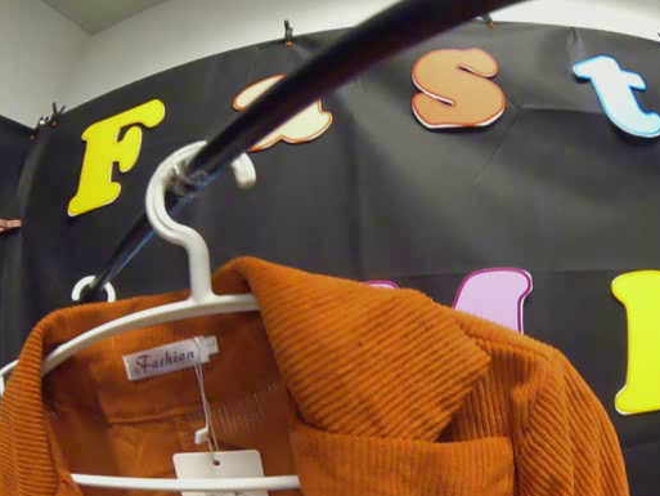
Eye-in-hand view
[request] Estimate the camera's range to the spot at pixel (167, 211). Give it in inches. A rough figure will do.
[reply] 8
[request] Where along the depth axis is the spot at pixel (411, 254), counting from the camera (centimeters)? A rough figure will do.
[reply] 69
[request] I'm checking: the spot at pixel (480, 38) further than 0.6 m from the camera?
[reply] yep
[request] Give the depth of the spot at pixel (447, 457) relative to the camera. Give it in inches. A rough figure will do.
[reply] 5
